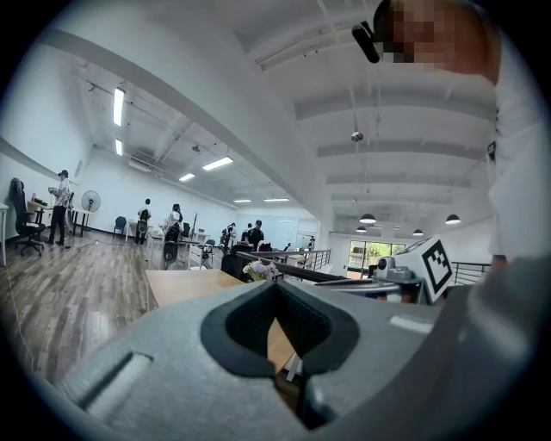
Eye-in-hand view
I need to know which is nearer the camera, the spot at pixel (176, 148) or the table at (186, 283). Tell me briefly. The table at (186, 283), I think.
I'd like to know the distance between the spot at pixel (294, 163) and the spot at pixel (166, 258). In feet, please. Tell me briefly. Around 11.0 ft.
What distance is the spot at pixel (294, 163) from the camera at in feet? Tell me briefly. That's 7.7 ft.
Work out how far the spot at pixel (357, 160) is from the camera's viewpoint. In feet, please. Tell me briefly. Somewhere near 10.6 ft.
